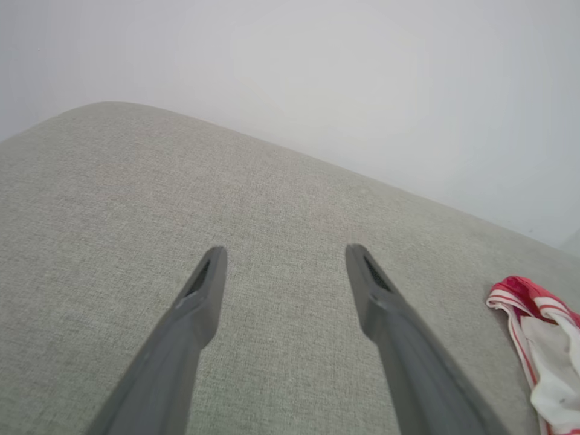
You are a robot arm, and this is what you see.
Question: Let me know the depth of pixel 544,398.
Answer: Around 218 millimetres.

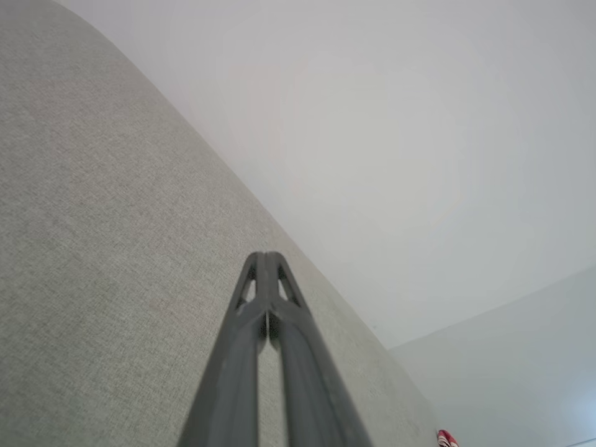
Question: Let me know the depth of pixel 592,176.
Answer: Around 629 millimetres.

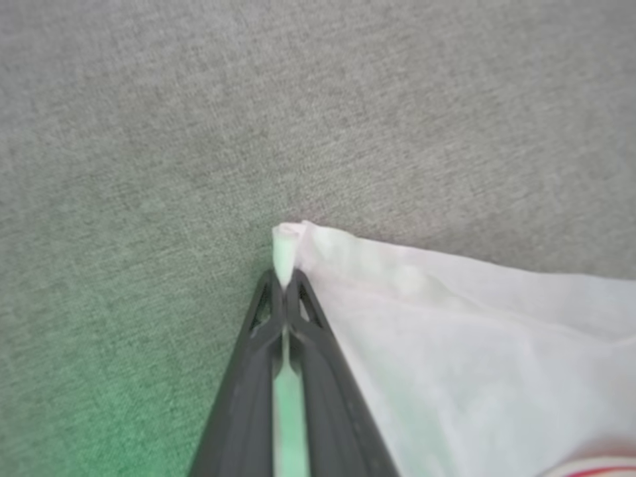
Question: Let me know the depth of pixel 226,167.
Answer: Around 109 millimetres.

